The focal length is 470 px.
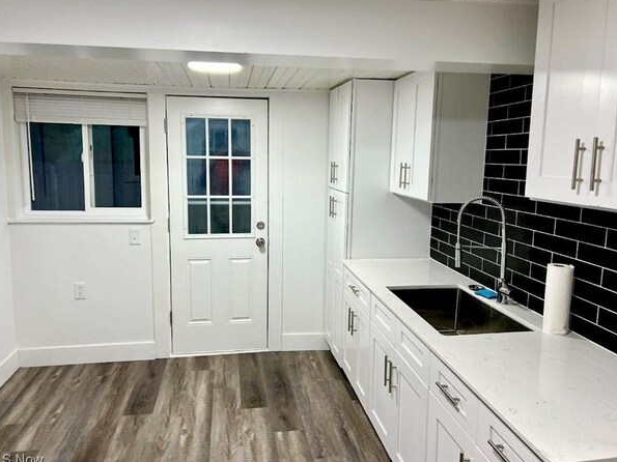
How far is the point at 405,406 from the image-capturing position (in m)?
2.17

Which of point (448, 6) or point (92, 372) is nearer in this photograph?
point (448, 6)

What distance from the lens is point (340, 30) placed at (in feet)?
5.93

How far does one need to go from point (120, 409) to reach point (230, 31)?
2.45 metres

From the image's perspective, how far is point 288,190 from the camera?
3.72 m

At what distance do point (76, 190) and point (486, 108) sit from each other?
2.92 meters

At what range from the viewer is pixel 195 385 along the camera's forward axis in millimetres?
3352

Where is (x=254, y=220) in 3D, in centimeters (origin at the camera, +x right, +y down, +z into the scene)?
(-43, -9, 375)

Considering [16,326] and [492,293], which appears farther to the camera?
[16,326]

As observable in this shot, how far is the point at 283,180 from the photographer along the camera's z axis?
3.70m

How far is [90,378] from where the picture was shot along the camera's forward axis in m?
3.43

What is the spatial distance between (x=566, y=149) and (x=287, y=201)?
238 cm

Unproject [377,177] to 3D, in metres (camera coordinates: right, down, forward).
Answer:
(0.47, -0.36, 3.19)

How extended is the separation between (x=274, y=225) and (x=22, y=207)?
185 cm

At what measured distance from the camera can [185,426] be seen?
2858mm

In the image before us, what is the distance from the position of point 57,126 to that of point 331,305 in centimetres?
244

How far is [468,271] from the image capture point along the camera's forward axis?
2818 mm

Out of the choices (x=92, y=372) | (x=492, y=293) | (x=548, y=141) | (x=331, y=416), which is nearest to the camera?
(x=548, y=141)

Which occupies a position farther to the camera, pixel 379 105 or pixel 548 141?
pixel 379 105

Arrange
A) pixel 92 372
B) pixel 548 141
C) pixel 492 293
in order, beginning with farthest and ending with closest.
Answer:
pixel 92 372 > pixel 492 293 > pixel 548 141

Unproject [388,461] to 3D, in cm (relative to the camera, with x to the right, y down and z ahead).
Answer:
(42, 123, 253)

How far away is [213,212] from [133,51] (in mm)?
2012

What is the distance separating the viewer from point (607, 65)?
1418 mm
